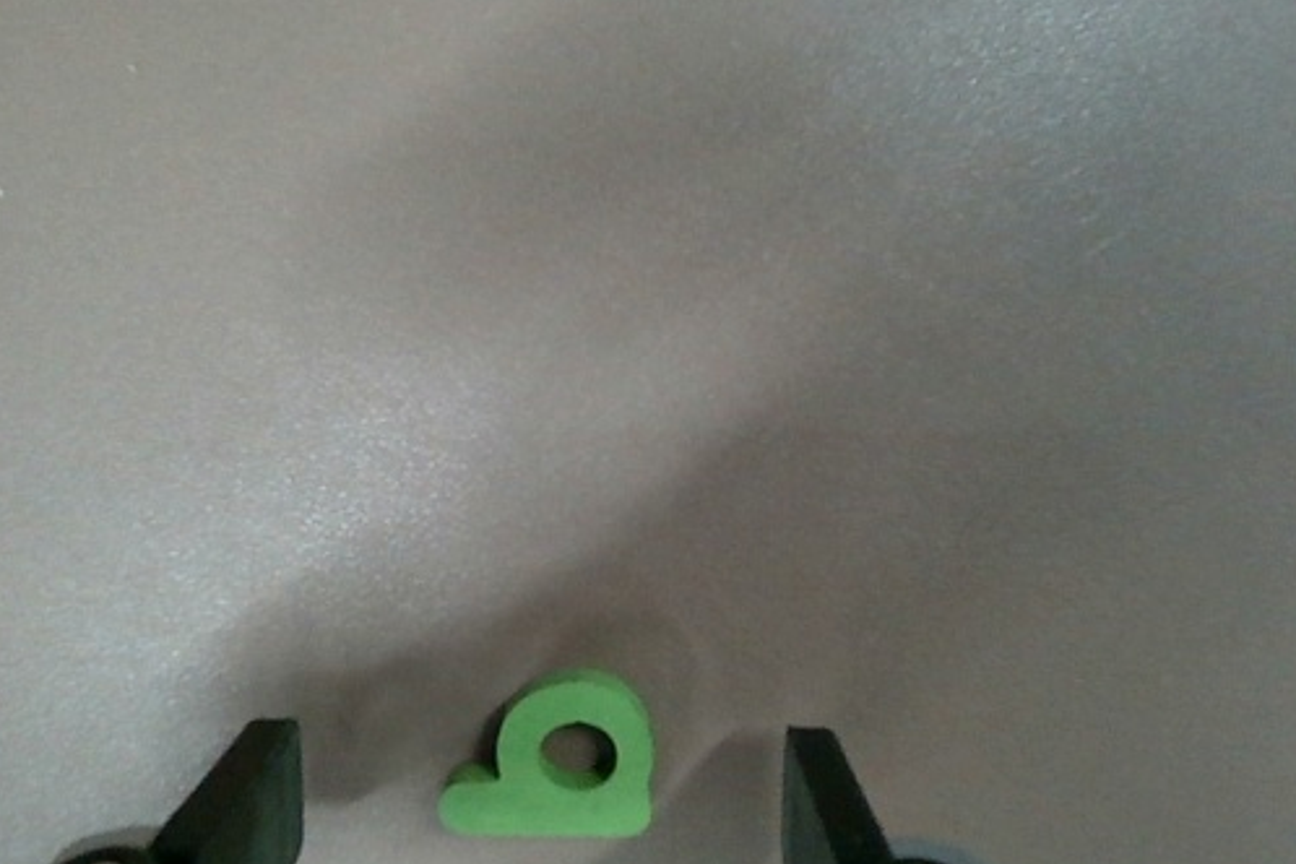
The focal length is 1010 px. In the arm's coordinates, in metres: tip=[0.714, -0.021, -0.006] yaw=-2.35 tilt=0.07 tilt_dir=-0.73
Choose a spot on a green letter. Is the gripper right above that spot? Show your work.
Green letter: pixel (553, 758)
Where the gripper would land: (540, 790)
Offset right in the picture ~ 0.002 m
Offset up in the picture ~ 0.006 m
Picture right, in the arm's axes = (cos(yaw), sin(yaw)) = (cos(-2.35), sin(-2.35)) = (-0.703, -0.711)
Picture up, in the arm's axes = (-sin(yaw), cos(yaw)) = (0.711, -0.703)
Move = offset right * picture right + offset up * picture up = 0.002 * (-0.703, -0.711) + 0.006 * (0.711, -0.703) = (0.003, -0.006) m
Target = tip + move = (0.714, -0.021) + (0.003, -0.006) = (0.717, -0.027) m
Distance to move = sqrt(0.003**2 + (-0.006)**2) = 0.007 m
Lined up (within 0.02 m)? 0.007 < 0.02, so yes
